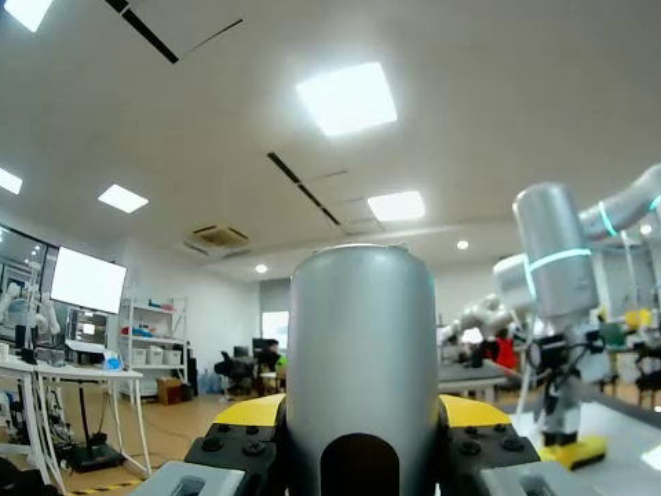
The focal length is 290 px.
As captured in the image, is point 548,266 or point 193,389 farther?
point 193,389

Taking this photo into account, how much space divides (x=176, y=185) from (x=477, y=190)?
3442 millimetres

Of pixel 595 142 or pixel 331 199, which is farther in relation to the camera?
pixel 331 199

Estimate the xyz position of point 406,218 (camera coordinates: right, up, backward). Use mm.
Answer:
(1016, 406, -3813)

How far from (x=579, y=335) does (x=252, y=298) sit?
20.547 ft

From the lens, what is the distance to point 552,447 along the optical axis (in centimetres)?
24.0

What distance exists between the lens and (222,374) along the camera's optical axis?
4417mm

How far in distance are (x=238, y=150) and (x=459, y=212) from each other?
9.172 ft

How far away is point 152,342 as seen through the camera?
394.5 centimetres

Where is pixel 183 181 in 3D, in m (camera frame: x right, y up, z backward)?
(-1.636, 0.758, -2.896)

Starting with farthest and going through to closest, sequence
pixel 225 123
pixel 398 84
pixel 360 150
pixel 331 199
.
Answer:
pixel 331 199, pixel 360 150, pixel 225 123, pixel 398 84

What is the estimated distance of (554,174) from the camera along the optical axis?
248.7cm

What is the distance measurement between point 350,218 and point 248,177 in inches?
59.41

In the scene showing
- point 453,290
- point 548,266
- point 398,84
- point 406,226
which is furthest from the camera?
point 453,290

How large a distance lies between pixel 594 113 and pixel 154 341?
6.02m

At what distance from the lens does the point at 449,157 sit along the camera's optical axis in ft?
8.43

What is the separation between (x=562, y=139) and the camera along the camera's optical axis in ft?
6.50

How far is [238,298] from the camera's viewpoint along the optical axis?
18.993 ft

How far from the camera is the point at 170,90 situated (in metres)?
1.74

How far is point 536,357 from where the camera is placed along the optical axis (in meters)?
0.28

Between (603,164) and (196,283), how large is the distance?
21.243 ft

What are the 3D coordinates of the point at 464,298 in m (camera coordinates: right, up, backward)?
(2.249, -0.830, -4.489)

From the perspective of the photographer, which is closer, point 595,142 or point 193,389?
point 595,142
